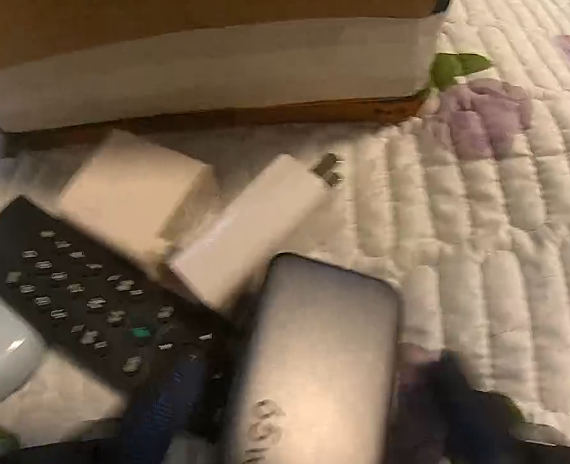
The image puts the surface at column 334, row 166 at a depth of 15.9 cm.
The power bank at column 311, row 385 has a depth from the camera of 9.1 cm.
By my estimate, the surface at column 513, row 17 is 17.1 cm from the camera.
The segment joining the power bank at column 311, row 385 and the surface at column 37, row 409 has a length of 11.3 cm.
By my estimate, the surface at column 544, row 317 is 10.3 cm from the camera.
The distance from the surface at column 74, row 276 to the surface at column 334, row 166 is 11.1 cm.
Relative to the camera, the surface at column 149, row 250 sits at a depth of 13.5 cm.
